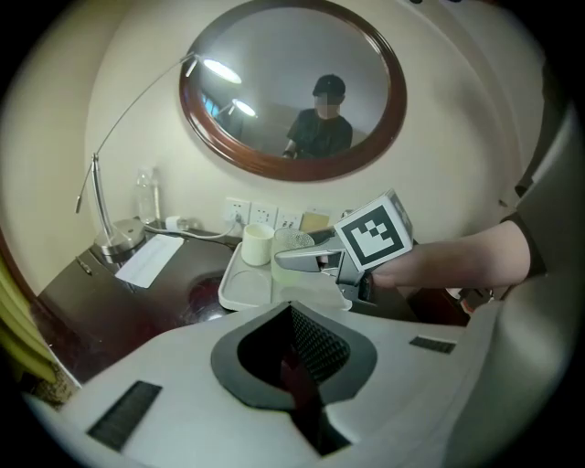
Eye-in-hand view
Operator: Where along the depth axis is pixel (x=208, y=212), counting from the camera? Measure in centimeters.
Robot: 47.3 centimeters.
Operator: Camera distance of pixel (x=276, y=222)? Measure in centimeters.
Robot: 50.4 centimeters.
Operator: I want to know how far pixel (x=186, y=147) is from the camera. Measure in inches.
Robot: 14.5 inches.
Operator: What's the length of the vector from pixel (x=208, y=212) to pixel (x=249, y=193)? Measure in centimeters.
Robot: 17.7 centimeters.
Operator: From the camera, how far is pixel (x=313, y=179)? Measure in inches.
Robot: 17.0 inches.
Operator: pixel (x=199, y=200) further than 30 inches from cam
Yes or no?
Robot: No.
